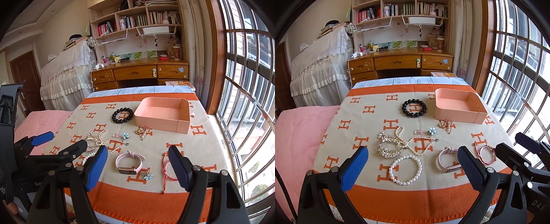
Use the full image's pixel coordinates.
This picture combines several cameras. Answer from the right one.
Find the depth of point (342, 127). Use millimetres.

Close to 313 mm.

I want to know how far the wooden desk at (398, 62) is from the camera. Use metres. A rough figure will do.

It's roughly 0.99 m from the lens.

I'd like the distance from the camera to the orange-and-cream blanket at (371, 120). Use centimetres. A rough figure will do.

That's 33 cm.

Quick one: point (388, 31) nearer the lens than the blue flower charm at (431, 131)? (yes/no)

no

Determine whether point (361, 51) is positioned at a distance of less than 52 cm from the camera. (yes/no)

no

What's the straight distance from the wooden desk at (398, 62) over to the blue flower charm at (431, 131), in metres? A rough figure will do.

The distance is about 0.94 m.

